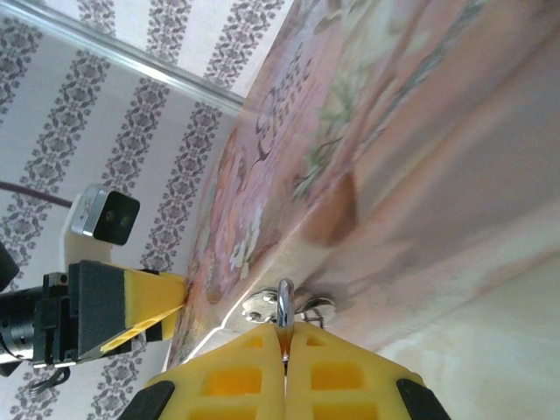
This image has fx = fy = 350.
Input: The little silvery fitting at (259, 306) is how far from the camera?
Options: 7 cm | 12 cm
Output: 12 cm
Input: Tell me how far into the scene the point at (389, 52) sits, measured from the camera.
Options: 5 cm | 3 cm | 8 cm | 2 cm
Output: 8 cm
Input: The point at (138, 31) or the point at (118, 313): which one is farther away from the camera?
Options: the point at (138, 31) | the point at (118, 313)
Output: the point at (138, 31)
